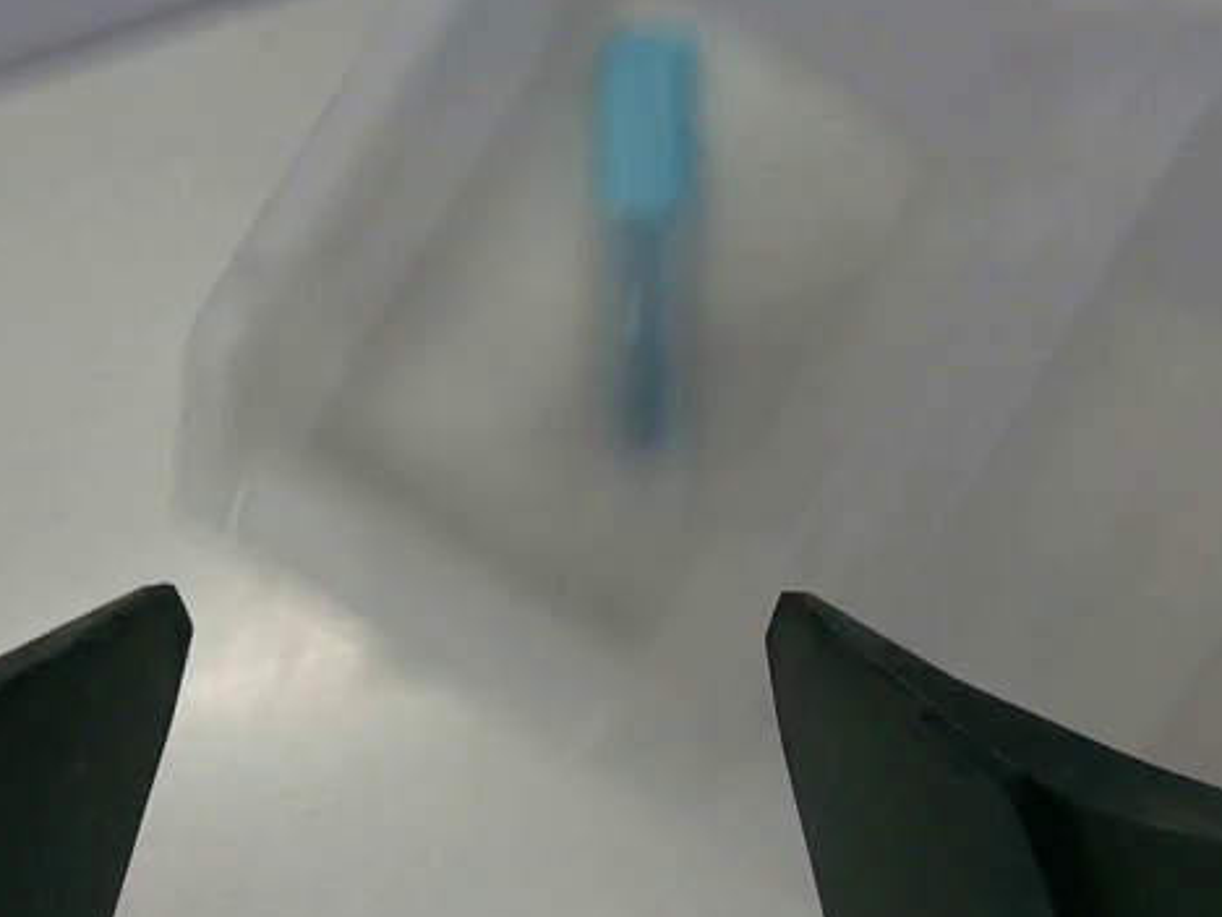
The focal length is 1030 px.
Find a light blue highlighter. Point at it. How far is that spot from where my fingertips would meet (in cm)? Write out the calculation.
Where the fingertips would meet: at (471, 615), depth ~ 14.9 cm
Light blue highlighter: at (648, 66), depth ~ 24.9 cm
Forward = object depth - fingertip depth = 24.9 - 14.9 = 10.0 cm
Right of the fingertips ~ 3.9 cm
Down from the fingertips ~ -12.1 cm
Total distance = sqrt(forward**2 + right**2 + down**2) = sqrt(10.0**2 + 3.9**2 + (-12.1)**2) = 16.2 cm
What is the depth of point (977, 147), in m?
0.248
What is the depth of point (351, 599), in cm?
25.7
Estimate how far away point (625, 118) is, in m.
0.248
